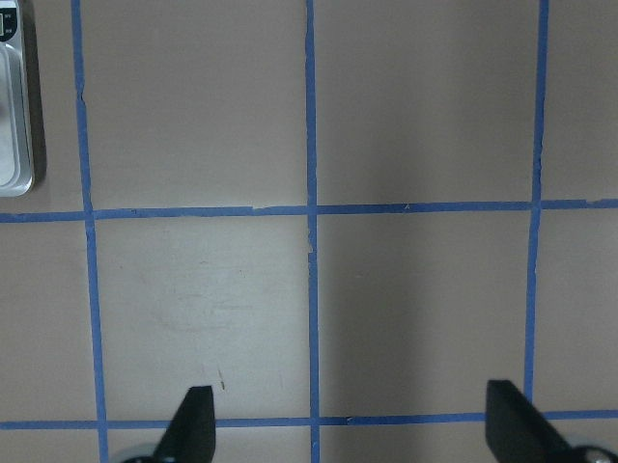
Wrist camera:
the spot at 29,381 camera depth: 50.0 centimeters
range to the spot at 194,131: 47.4 centimeters
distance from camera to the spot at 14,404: 50.3 centimeters
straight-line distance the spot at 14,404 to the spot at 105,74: 38.1 centimeters
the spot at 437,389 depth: 50.1 centimeters
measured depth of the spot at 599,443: 50.8 centimeters
